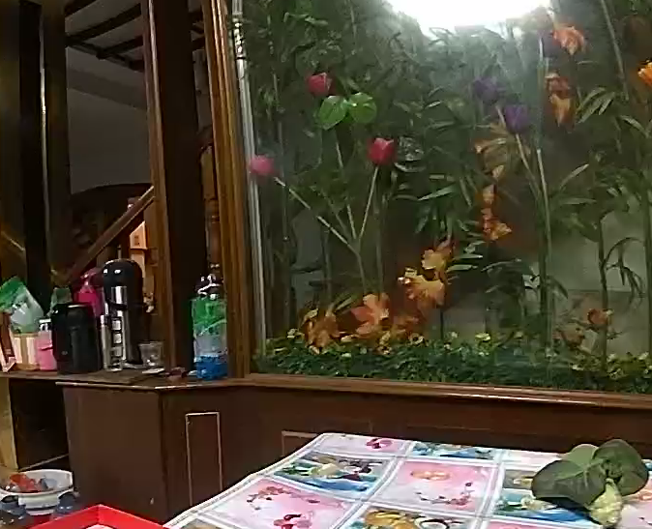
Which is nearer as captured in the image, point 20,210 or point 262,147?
point 262,147

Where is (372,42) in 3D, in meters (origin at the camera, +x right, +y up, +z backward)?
(0.169, 0.656, -1.680)

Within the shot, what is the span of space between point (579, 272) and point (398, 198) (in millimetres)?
530

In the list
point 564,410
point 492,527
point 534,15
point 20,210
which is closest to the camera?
point 492,527

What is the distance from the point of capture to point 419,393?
150.2 centimetres

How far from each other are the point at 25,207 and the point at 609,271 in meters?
2.097

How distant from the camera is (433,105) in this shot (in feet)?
5.297

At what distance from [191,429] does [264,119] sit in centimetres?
97.9

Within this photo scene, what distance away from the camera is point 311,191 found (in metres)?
1.757

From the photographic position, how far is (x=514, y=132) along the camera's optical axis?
153.2cm

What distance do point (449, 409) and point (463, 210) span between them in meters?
0.518

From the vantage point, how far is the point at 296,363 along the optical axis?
1727 millimetres

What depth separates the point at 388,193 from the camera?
5.460 ft

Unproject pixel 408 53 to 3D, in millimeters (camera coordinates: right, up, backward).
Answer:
(264, 608, -1641)

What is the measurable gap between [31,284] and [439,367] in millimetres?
1612

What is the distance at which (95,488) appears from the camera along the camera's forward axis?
173.6cm

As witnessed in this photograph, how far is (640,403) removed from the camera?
131.7 centimetres

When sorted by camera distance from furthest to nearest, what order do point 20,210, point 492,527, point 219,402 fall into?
point 20,210
point 219,402
point 492,527

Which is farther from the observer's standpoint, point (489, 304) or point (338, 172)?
point (338, 172)

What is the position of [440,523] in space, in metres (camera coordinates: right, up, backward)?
(0.135, -0.267, -0.594)

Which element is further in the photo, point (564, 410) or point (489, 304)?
point (489, 304)

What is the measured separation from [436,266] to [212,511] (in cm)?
112.3

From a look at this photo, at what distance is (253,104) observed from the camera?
72.14 inches
